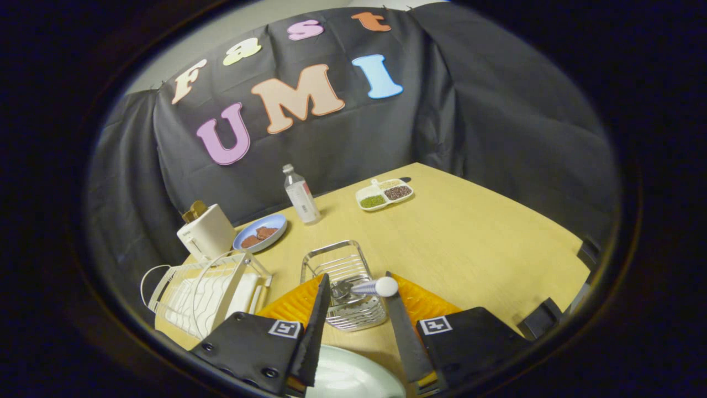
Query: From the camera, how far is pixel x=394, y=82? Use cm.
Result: 65.1
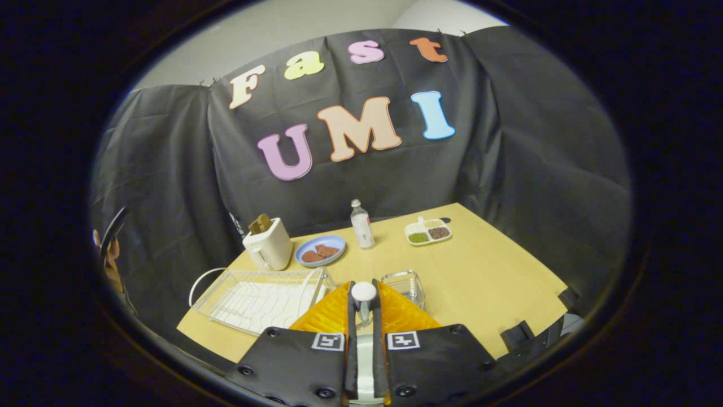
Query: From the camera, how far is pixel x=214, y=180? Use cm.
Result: 95.6
